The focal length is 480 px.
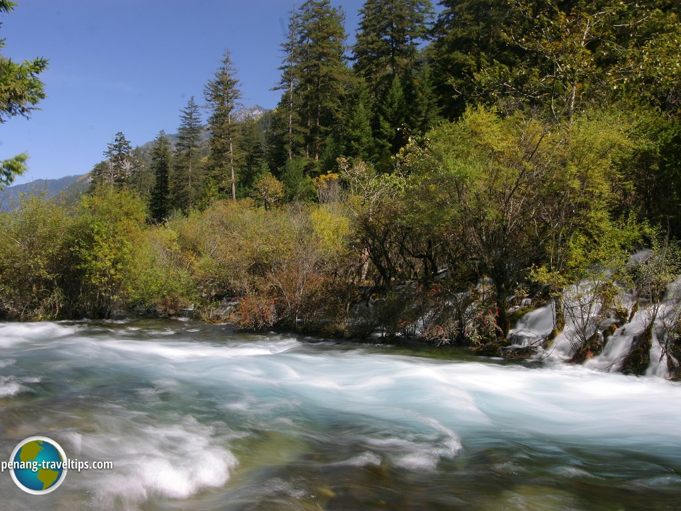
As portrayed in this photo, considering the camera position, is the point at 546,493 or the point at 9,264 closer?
the point at 546,493

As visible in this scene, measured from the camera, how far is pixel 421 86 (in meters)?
43.0

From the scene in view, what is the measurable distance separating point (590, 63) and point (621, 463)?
44.6 feet

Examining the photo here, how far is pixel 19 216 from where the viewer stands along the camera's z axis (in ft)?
60.4

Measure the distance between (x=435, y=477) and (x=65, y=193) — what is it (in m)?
19.7

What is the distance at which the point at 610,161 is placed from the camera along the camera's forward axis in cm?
1237

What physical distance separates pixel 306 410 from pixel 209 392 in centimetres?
207

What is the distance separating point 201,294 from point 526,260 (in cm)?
1406

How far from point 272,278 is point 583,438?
12.1 m

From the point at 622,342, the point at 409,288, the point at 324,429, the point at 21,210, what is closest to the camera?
the point at 324,429

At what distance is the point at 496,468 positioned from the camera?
19.6 ft

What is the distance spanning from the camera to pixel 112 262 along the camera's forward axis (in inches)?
726

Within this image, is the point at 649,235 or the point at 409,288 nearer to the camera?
the point at 649,235

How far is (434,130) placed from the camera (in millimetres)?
15151

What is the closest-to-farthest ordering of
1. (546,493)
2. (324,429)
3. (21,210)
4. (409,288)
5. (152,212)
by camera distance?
1. (546,493)
2. (324,429)
3. (409,288)
4. (21,210)
5. (152,212)

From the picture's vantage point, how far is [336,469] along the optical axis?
224 inches

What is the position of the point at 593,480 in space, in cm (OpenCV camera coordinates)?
(302, 268, 572)

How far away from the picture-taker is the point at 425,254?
1668 cm

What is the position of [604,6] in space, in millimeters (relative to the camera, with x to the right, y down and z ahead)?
(8340, -7864, 15137)

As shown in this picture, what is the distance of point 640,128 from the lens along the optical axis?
13648mm

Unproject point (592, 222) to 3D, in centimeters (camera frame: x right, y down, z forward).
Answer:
(657, -87, 1252)

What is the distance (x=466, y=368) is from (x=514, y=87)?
9.59 meters

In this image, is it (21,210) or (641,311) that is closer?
(641,311)
